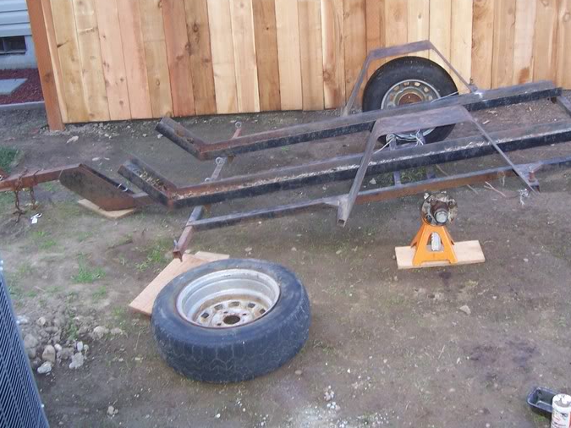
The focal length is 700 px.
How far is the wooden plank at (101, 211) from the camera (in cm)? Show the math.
Opposite edges: (77, 201), (133, 213)
Real size ≈ 29.4 cm
Size in pixels = sqrt((133 - 77)^2 + (213 - 201)^2) = 57 px
Distance from the camera = focal length * real size / size in pixels = 700 * 29.4 / 57 = 361.1 cm
